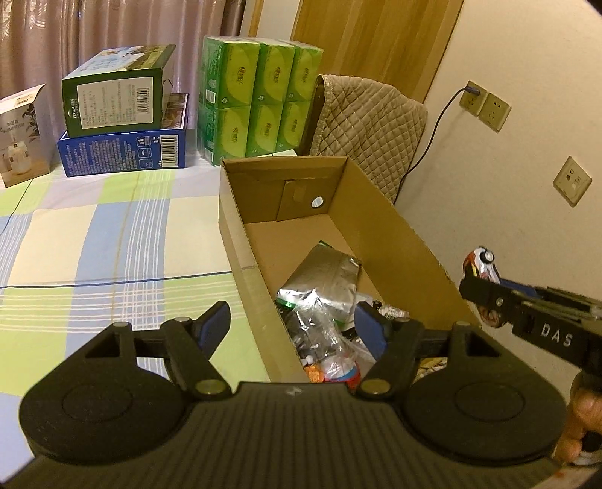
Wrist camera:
Tell me the distance from the viewpoint to the surface at (245, 74).
[A] 1346 millimeters
[B] 791 millimeters
[C] 2291 millimeters
[D] 464 millimeters
[D] 464 millimeters
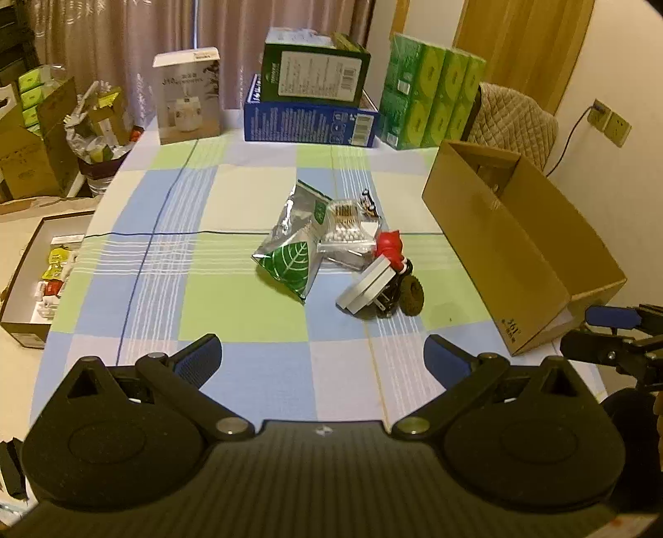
Tell me the distance from the viewpoint to the surface at (443, 198).
[A] 265 millimeters
[B] 493 millimeters
[C] 919 millimeters
[B] 493 millimeters
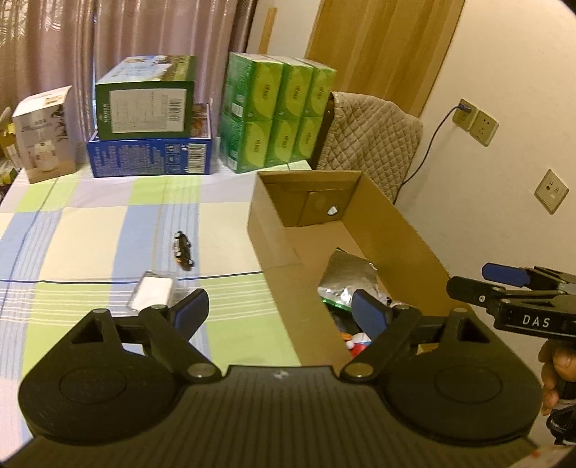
Tell me the distance from the viewpoint to the surface at (496, 272).
[A] 353 millimeters
[B] 631 millimeters
[C] 197 millimeters
[C] 197 millimeters
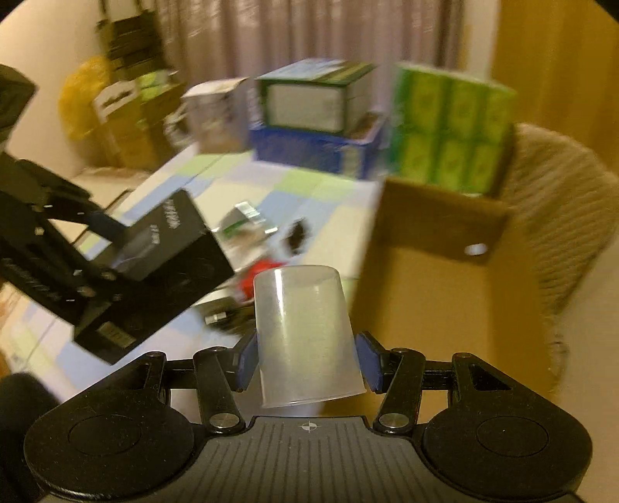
Tell me the distance from the viewpoint to the surface at (490, 267).
[A] 93 millimeters
[B] 419 millimeters
[C] 44 millimeters
[D] 197 millimeters
[B] 419 millimeters
